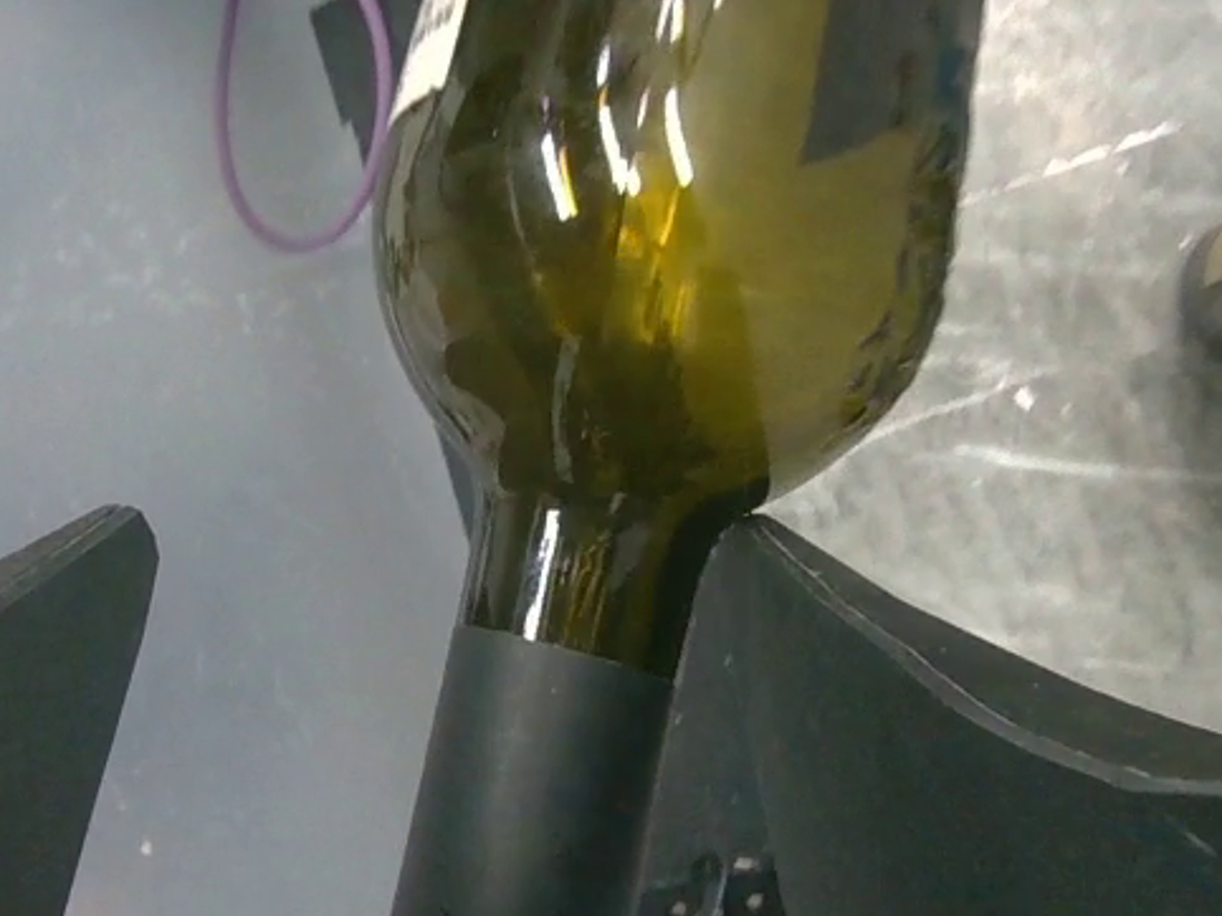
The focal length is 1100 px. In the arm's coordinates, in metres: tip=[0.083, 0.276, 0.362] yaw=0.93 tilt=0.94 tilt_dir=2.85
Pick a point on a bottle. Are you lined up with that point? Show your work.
Bottle: pixel (684, 102)
Going straight down, the gripper lands at: (819, 429)
Gap right in the image ≈ 0.038 m, ignoring height (the point only appears left of the landing spot because of the viewpoint)
Gap up in the image ≈ 0.051 m
Image right, in the arm's axes = (cos(yaw), sin(yaw)) = (cos(0.93), sin(0.93)) = (0.598, 0.802)
Image up, in the arm's axes = (-sin(yaw), cos(yaw)) = (-0.802, 0.598)
Move = gap right × image right + gap up × image up = 0.038 × (0.598, 0.802) + 0.051 × (-0.802, 0.598) = (-0.018, 0.061) m
Target = tip + move = (0.083, 0.276) + (-0.018, 0.061) = (0.065, 0.337) m
Length of the move = √((-0.018)² + 0.061²) = 0.064 m
Lined up (within 0.02 m)? 0.064 ≥ 0.02, so no
